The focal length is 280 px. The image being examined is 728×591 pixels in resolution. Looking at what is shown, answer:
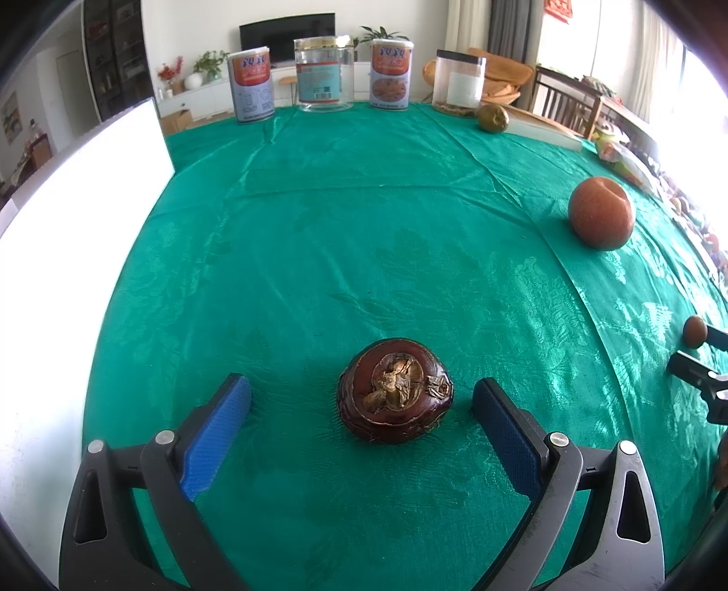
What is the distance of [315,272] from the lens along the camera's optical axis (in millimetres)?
154

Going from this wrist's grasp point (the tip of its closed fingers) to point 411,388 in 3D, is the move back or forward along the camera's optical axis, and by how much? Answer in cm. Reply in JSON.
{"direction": "back", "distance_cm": 3.7}

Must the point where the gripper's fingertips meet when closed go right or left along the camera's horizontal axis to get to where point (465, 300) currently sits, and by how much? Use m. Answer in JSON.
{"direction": "right", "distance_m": 0.057}

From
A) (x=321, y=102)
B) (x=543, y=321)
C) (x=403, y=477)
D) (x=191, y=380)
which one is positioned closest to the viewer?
(x=403, y=477)

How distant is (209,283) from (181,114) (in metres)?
2.70

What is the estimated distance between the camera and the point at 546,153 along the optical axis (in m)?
0.31

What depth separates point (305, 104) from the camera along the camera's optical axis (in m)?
0.35

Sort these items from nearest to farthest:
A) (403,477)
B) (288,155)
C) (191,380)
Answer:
(403,477) → (191,380) → (288,155)

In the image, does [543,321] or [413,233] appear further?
[413,233]

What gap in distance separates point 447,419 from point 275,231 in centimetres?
15.0

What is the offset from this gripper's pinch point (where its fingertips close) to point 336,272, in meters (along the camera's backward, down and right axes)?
(-0.024, -0.050, -0.013)

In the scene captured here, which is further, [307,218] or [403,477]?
[307,218]

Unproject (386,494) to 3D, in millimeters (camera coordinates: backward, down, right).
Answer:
(-88, 74, 10)

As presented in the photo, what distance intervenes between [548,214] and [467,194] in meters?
0.08

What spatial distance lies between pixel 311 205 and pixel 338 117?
0.23 meters

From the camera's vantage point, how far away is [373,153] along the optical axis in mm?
250

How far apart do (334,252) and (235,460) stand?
0.402ft

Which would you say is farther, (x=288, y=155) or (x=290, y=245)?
(x=288, y=155)

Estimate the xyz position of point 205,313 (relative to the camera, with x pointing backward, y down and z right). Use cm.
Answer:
(-13.7, 0.7, -8.4)

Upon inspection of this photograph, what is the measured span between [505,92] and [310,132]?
1.76 meters

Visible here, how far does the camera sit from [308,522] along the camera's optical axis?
81 millimetres

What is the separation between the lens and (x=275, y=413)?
0.11 meters

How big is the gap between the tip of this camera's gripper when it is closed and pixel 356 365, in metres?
0.03

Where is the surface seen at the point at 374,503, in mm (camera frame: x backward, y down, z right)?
(-86, 76, 5)

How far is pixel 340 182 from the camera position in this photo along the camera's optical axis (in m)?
0.21

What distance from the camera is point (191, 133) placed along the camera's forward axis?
13.32 inches

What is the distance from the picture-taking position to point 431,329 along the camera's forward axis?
133mm
